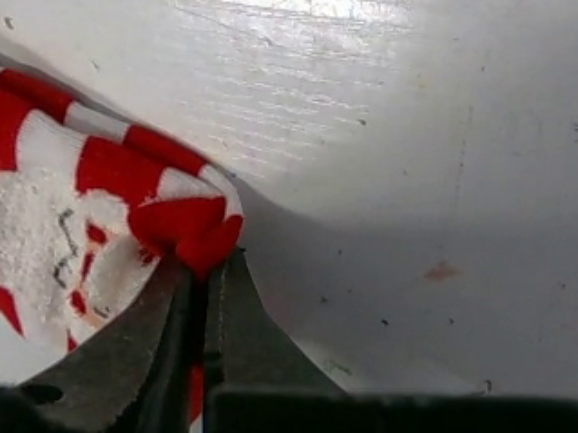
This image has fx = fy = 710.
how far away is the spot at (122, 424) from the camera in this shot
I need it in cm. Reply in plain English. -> Estimated at 6.0 cm.
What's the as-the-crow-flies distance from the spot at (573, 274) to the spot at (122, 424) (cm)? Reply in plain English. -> roughly 8.1 cm
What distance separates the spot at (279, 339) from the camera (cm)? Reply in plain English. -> The camera is 9.6 cm from the spot at (279, 339).
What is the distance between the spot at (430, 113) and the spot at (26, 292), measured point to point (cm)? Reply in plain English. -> It comes to 11.9 cm.
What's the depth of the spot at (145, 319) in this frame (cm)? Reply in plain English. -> Roughly 10.1 cm from the viewpoint.
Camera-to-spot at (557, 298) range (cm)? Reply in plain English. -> Roughly 12.0 cm.
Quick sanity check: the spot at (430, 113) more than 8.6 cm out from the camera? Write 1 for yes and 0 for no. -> 1
